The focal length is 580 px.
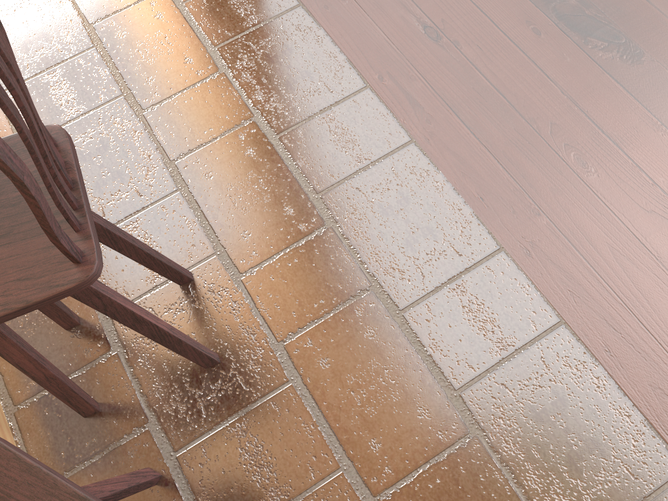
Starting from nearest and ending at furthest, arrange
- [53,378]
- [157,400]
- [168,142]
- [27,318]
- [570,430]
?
[53,378] → [570,430] → [157,400] → [27,318] → [168,142]

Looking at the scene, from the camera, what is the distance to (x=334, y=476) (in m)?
1.69

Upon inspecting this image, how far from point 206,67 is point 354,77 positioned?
599mm

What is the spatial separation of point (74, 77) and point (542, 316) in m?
2.01

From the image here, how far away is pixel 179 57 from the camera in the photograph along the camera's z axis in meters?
2.35

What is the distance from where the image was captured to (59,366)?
1871 mm

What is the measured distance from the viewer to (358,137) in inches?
84.5

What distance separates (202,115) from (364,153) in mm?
650

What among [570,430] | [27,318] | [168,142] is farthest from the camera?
[168,142]

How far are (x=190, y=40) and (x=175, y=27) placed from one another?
109 millimetres

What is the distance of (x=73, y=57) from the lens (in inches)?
94.1

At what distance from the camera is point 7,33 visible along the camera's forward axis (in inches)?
97.1

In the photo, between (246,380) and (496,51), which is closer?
(246,380)

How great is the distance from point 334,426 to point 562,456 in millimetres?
664

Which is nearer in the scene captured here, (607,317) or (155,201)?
(607,317)

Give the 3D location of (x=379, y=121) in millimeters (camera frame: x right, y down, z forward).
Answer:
(172, -483, 2167)

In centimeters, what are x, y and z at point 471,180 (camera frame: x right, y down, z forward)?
(49, -25, 204)

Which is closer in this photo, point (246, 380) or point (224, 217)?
point (246, 380)

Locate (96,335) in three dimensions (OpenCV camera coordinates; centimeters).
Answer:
(-78, 28, 191)

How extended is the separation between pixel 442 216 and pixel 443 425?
69 centimetres

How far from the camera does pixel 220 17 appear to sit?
2424 mm

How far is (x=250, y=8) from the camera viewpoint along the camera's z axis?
7.99 feet

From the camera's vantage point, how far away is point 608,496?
162cm
